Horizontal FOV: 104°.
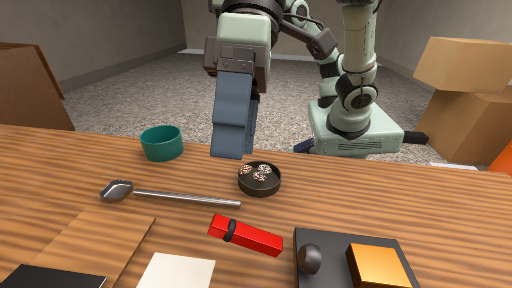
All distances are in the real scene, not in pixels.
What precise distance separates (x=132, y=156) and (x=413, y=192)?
2.281ft

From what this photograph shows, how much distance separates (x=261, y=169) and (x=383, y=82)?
4.747 meters

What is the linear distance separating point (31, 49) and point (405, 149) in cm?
350.7

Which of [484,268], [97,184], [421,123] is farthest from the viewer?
[421,123]

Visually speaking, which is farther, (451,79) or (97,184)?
(451,79)

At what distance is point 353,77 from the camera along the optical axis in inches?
23.01

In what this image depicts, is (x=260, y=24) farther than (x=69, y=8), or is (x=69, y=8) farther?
(x=69, y=8)

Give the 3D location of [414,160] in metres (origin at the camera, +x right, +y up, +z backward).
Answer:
(1.492, -0.155, -1.919)

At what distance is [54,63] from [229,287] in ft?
12.881

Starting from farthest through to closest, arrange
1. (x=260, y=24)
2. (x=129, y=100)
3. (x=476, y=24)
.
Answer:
(x=476, y=24), (x=129, y=100), (x=260, y=24)

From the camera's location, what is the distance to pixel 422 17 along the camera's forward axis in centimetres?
427.6

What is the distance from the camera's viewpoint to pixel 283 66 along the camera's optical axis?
5.083m

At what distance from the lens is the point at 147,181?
1.520ft

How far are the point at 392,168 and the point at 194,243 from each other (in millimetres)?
515

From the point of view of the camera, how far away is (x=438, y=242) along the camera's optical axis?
0.365 m

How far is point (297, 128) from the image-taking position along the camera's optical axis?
7.748 feet

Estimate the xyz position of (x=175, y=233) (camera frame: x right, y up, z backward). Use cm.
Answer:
(-14.2, -15.8, -35.9)

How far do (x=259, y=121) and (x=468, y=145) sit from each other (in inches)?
77.88

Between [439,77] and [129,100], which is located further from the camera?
[129,100]

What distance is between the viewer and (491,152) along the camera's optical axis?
5.962ft

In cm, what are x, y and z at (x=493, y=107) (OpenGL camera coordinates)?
(187.9, 28.9, -161.3)

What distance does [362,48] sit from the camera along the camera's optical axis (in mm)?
510

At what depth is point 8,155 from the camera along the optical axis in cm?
52.1
